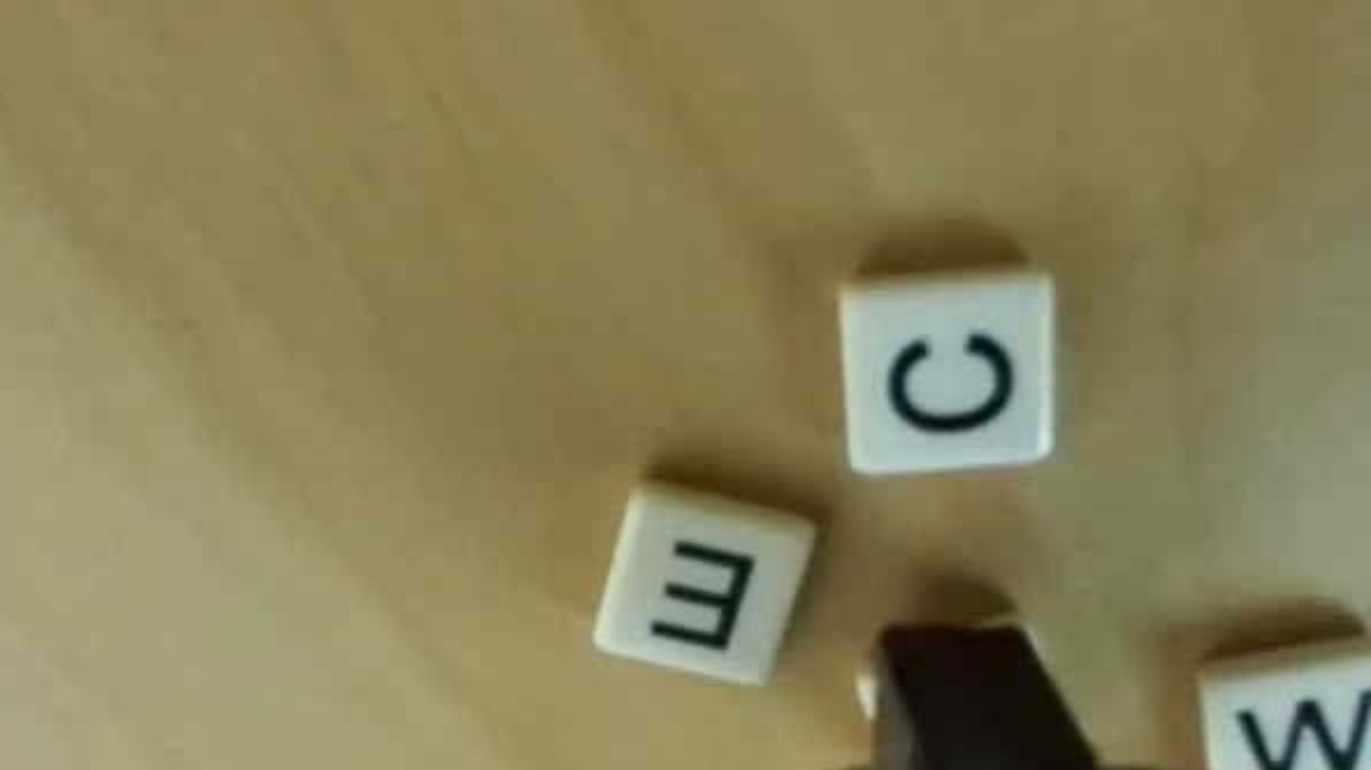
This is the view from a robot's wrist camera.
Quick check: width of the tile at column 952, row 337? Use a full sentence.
The real-world width of the tile at column 952, row 337 is close to 1.9 cm.
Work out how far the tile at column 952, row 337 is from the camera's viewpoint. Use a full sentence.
The estimated depth of the tile at column 952, row 337 from the camera is 15.3 cm.
